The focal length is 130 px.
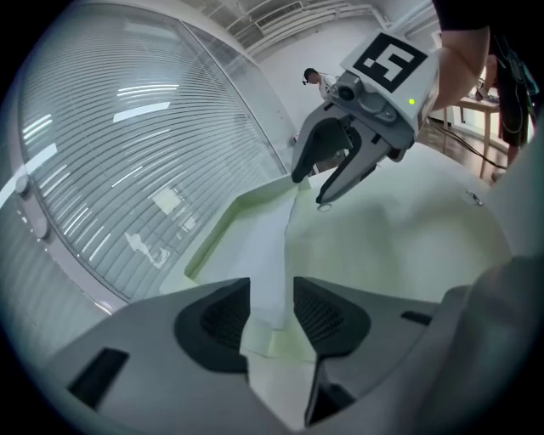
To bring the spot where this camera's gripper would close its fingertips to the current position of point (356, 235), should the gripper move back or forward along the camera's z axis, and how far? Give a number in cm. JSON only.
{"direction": "forward", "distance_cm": 5.7}

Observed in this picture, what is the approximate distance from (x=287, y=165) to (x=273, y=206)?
32.06 inches

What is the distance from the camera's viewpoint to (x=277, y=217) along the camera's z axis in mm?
288

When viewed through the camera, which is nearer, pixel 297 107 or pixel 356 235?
pixel 356 235

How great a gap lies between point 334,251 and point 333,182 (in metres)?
0.10

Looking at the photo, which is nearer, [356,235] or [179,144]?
[356,235]

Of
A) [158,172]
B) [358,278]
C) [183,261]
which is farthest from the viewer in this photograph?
[158,172]

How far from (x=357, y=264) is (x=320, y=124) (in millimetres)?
176

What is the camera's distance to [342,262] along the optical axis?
0.499ft

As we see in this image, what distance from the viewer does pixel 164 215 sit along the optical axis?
24.1 cm

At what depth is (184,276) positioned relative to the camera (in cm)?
16.8

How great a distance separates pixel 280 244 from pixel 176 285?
7.36 inches

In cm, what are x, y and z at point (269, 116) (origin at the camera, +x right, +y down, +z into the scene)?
(-3.4, -93.5, 102.2)

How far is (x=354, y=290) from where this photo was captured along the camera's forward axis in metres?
0.06

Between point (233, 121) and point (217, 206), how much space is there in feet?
1.59

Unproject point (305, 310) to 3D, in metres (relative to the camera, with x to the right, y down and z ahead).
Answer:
(0.023, 0.068, 0.079)

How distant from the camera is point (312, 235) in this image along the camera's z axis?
0.686 feet

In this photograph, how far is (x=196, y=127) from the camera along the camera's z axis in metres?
0.36

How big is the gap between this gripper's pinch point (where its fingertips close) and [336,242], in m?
0.11

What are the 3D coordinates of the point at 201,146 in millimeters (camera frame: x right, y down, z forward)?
(-245, -237, 368)

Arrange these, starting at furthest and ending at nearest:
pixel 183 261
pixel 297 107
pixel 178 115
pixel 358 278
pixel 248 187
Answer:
pixel 297 107 → pixel 248 187 → pixel 178 115 → pixel 183 261 → pixel 358 278

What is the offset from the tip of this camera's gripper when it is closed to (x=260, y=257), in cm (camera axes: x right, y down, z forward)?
(-3.1, 1.9, 10.8)

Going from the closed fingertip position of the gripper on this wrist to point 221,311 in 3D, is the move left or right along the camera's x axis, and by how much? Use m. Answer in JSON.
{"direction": "left", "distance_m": 0.037}

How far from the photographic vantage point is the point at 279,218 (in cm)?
28.3

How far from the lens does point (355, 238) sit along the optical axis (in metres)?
0.17

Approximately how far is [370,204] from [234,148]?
22.05 inches

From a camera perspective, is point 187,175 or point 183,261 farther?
point 187,175
